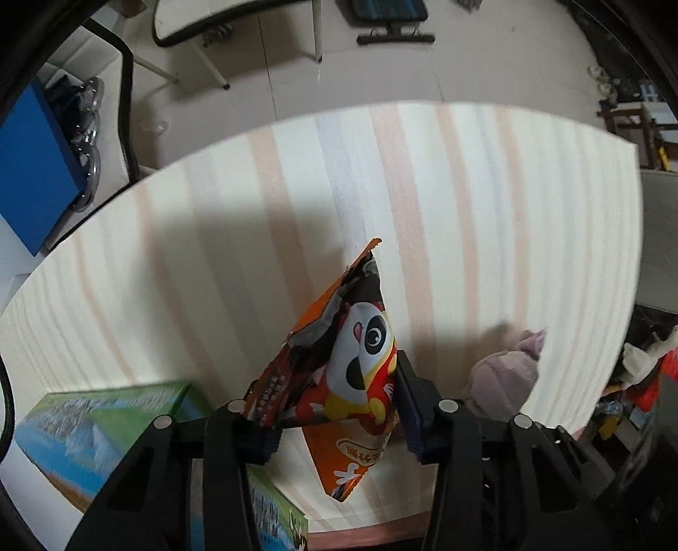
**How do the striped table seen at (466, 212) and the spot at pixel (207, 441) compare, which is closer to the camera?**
The spot at pixel (207, 441)

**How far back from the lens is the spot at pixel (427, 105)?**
102 mm

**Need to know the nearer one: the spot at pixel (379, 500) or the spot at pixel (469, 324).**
The spot at pixel (469, 324)

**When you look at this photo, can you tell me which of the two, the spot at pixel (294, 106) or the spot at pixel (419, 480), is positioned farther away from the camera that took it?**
The spot at pixel (294, 106)

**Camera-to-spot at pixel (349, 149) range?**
107 mm

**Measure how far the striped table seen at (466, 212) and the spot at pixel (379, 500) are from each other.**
281 mm

